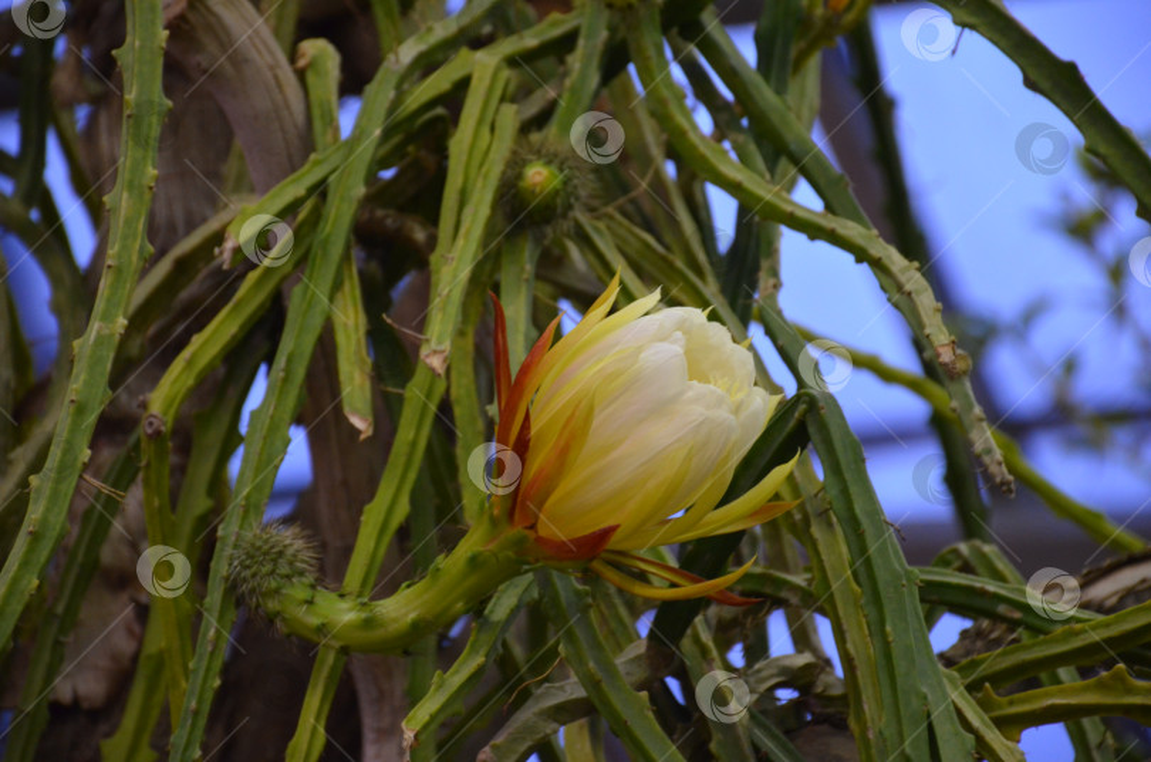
### The yellow petal @ (714, 518): how long, in cm?
Around 9.5 cm

### Next: overall length of the orange sepal @ (679, 580). Measure in cm.
Around 7.9 cm

### What is the longest measurement of the cactus flower @ (574, 484), in cm?
Around 24.1 cm

